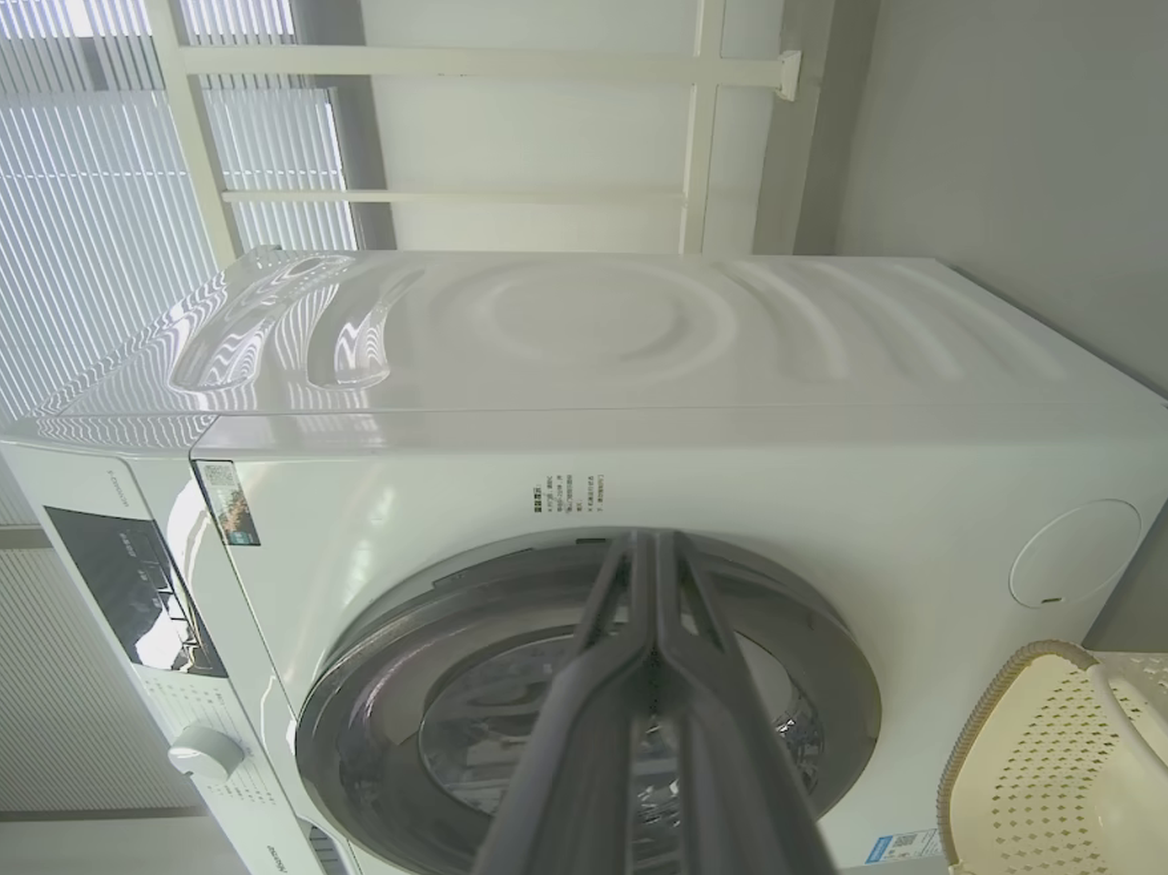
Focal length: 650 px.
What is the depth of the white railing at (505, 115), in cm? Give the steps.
Real size: about 92.5 cm
Edge pixels: (172, 115), (715, 115)
Apparent size = 715 - 172 = 543 px
Distance from the camera = focal length * real size / apparent size = 650 * 92.5 / 543 = 110.7 cm
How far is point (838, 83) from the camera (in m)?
1.056
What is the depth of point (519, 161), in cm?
130.2
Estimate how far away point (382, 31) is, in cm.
114.2
